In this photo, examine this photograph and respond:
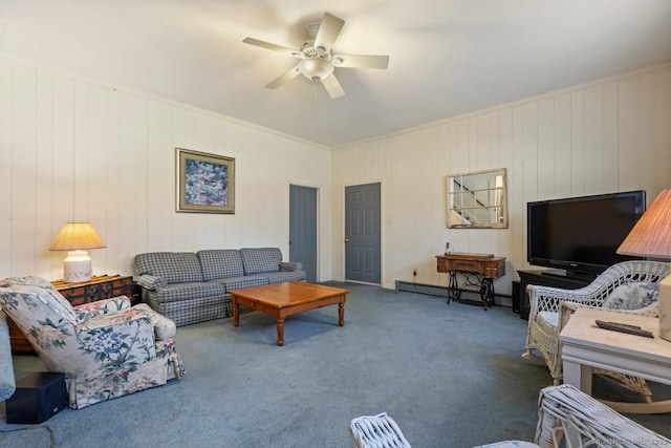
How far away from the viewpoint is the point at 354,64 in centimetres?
284

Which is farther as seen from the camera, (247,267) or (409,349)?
(247,267)

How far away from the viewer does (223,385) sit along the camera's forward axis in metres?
2.23

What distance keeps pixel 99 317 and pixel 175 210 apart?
7.82 ft

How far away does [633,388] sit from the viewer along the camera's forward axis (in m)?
1.95

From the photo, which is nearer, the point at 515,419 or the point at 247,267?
the point at 515,419

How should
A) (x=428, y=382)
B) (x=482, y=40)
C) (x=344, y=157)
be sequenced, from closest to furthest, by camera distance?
(x=428, y=382) → (x=482, y=40) → (x=344, y=157)

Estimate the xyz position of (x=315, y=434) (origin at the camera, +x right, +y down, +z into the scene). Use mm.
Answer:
(-111, 1140, 1705)

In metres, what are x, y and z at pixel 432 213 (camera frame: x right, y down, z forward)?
(1.62, -0.18, 5.27)

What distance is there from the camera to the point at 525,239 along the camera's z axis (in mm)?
4340

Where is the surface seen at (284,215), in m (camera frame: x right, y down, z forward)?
(-0.94, -0.15, 5.82)

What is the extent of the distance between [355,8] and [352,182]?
3.99m

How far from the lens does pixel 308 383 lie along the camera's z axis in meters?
2.26

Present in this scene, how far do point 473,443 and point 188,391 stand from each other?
70.5 inches

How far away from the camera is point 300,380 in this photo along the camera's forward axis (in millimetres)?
2307

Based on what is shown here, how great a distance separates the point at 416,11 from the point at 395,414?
9.47 feet

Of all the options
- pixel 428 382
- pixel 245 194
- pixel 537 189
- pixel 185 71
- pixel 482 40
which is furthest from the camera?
pixel 245 194

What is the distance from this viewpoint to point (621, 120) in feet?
12.0

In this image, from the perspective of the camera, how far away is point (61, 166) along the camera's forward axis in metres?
3.49

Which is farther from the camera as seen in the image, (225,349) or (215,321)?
(215,321)

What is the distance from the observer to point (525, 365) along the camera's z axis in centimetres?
254

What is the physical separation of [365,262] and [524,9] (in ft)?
14.9

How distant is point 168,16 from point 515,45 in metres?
3.06
